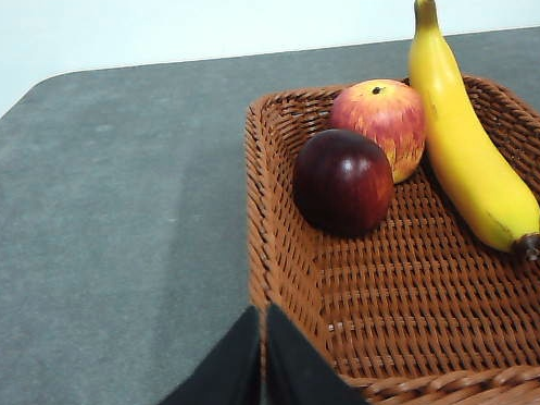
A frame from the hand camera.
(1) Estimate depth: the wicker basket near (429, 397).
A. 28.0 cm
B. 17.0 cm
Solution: B. 17.0 cm
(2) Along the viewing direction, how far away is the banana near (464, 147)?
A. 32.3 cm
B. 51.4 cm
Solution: A. 32.3 cm
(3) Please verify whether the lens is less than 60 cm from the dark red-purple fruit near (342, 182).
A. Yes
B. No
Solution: A. Yes
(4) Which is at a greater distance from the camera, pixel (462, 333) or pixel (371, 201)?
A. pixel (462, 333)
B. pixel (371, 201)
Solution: B. pixel (371, 201)
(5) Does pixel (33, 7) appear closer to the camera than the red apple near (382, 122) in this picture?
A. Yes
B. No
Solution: B. No
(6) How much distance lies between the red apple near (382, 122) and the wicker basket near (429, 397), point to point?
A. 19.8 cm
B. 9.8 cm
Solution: A. 19.8 cm
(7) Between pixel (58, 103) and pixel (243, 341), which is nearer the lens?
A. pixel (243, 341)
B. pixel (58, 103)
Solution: A. pixel (243, 341)
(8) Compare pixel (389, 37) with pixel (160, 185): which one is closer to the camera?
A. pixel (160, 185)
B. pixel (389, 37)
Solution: A. pixel (160, 185)
